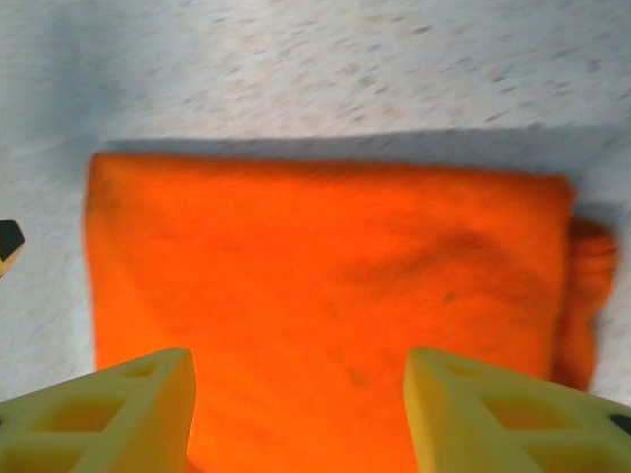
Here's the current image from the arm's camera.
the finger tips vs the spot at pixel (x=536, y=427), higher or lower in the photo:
higher
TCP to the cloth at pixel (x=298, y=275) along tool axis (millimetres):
89
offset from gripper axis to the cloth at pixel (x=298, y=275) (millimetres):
1 right and 40 down
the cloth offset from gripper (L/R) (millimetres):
1 right
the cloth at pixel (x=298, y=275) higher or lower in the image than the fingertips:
higher
